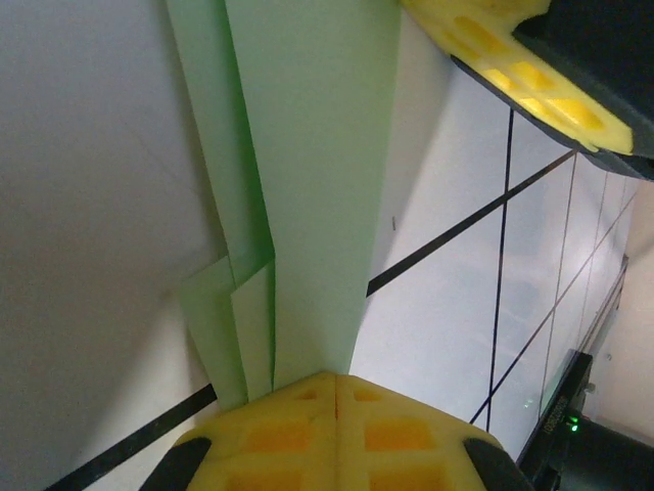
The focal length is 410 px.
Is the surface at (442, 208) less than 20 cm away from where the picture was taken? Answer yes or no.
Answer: yes
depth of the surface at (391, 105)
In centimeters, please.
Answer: 9.2 cm
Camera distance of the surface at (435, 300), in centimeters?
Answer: 13.1 cm
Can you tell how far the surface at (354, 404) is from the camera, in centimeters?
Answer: 7.5 cm
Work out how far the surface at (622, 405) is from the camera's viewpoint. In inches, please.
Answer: 23.5 in
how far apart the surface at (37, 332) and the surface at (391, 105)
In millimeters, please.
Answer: 79 mm
